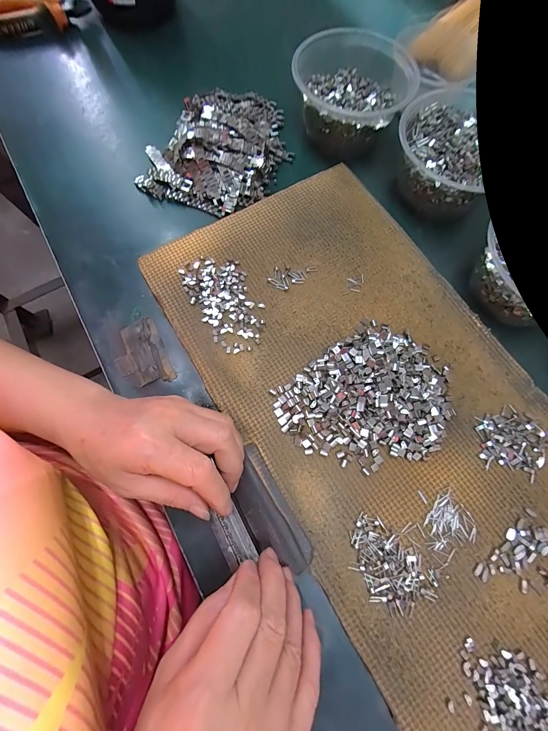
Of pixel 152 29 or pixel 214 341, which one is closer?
pixel 214 341

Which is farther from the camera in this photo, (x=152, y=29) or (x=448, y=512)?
(x=152, y=29)

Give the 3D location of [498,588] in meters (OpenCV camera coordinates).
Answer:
(0.174, 0.174, 0.227)

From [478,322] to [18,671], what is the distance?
1.308ft

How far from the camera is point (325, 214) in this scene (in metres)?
0.322

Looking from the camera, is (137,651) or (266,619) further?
(137,651)

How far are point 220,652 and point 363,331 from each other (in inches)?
9.83

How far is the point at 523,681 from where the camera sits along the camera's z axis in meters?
0.207

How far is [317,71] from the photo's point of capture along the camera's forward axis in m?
0.341

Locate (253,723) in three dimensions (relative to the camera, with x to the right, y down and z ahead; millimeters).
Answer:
(-10, 172, 140)

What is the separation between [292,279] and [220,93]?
0.794 feet

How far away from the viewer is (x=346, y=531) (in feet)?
0.775

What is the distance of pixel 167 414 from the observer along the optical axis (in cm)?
20.5

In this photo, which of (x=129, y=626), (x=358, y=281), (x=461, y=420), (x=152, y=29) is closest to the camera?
(x=129, y=626)

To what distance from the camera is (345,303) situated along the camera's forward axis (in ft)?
0.968

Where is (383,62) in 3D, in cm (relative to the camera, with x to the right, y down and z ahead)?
(12.6, -35.2, 33.9)

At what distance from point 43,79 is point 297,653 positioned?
0.645m

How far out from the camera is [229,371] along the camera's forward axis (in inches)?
10.58

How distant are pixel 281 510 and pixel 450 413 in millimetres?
171

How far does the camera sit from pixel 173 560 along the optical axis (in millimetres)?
292

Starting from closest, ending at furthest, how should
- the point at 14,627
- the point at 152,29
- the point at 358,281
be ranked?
the point at 14,627 < the point at 358,281 < the point at 152,29

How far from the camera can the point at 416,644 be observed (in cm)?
21.6

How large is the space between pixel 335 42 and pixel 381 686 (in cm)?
60.3
